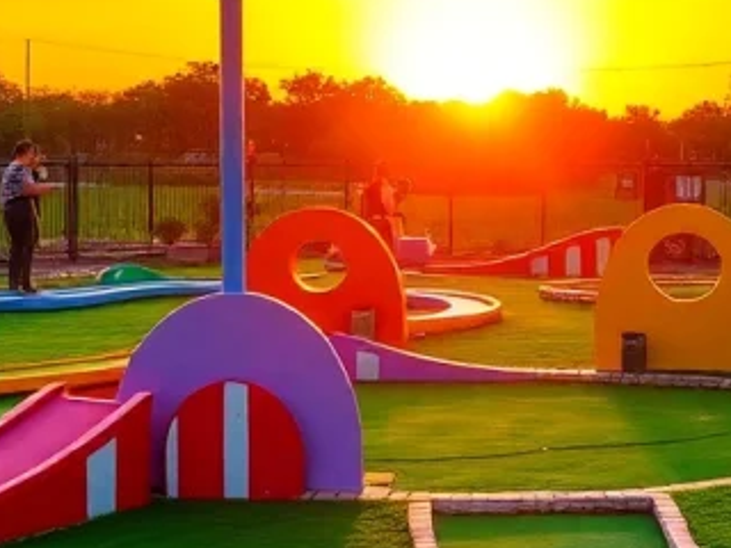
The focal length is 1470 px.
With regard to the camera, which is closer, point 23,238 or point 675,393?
point 675,393

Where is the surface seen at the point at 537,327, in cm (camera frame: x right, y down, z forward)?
(193, 59, 1634)

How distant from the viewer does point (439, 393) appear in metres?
11.7

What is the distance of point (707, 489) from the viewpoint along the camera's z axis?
7.79 meters

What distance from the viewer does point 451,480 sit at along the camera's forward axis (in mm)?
8538

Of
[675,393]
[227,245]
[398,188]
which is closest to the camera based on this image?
[227,245]

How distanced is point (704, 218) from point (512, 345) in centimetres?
320

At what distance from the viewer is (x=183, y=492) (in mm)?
8014

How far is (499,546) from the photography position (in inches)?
274

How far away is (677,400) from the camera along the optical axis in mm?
11330

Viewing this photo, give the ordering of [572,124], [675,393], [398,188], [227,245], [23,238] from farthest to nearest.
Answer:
1. [572,124]
2. [398,188]
3. [23,238]
4. [675,393]
5. [227,245]

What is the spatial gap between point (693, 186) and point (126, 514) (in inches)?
805

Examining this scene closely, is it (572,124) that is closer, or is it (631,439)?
(631,439)

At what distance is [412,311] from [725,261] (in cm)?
554

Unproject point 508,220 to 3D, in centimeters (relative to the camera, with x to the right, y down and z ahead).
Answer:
(419, -157, 4258)

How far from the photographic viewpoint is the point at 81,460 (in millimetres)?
7513

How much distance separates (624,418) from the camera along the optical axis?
34.6 feet

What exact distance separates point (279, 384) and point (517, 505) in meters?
1.42

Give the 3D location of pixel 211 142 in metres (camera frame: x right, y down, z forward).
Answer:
(-7.29, -6.35, 70.92)

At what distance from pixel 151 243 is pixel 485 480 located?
19.6 m

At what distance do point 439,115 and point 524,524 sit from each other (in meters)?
63.1

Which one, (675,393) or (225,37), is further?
(675,393)

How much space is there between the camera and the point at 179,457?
8.02 metres
